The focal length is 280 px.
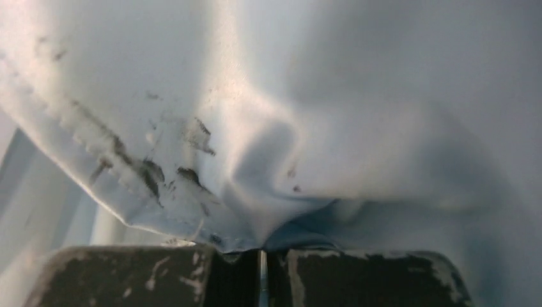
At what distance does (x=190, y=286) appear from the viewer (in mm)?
31

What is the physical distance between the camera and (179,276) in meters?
0.031

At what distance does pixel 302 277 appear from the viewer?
0.106 feet

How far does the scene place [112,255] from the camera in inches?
1.29

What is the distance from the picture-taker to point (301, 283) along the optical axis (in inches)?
1.27

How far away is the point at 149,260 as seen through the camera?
32mm

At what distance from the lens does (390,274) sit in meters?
0.032

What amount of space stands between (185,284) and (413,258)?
0.089 feet

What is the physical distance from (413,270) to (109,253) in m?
0.036

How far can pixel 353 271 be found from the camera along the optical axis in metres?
0.032

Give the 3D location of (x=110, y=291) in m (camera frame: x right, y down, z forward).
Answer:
(-0.018, 0.015, 0.030)

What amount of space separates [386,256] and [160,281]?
0.088 ft

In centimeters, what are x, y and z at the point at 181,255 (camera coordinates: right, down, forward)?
(-1.1, 1.2, 3.3)

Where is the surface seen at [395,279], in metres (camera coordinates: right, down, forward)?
(0.014, 0.014, 0.031)

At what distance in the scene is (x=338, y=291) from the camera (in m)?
0.030
